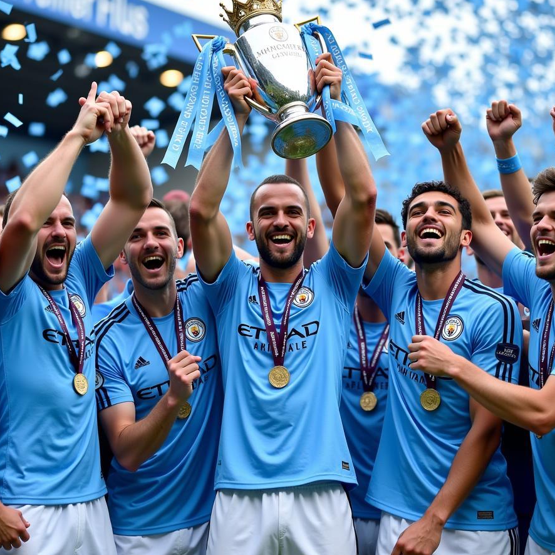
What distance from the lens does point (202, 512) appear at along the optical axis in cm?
376

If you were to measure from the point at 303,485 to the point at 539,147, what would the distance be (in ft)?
23.1

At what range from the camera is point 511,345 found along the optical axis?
11.9ft

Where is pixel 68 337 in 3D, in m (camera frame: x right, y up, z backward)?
(-0.92, -0.26, -3.55)

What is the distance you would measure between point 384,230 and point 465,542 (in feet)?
6.76

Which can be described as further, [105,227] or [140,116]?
[140,116]

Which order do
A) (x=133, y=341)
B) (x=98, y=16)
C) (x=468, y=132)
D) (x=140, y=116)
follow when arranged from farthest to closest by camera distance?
1. (x=140, y=116)
2. (x=98, y=16)
3. (x=468, y=132)
4. (x=133, y=341)

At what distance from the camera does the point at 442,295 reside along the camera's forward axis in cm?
384

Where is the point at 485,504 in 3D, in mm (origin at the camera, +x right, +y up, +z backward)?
(914, -996, -3541)

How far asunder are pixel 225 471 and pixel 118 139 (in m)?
1.55

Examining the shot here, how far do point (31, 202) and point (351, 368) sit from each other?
1.80 m

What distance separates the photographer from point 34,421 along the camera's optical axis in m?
3.40

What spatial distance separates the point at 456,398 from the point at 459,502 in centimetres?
45

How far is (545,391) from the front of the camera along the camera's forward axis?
10.4 feet

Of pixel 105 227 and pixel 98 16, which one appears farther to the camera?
pixel 98 16

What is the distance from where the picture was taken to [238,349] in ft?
12.2

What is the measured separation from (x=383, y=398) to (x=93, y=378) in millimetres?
1445

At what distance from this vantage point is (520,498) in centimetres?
403

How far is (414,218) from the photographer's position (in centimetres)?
387

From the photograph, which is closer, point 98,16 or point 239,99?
point 239,99

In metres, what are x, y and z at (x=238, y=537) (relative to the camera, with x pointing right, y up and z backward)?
(-0.17, -1.10, -3.43)

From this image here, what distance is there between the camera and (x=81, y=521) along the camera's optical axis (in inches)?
135

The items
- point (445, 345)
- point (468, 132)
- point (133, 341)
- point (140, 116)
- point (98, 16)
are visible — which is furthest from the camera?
point (140, 116)
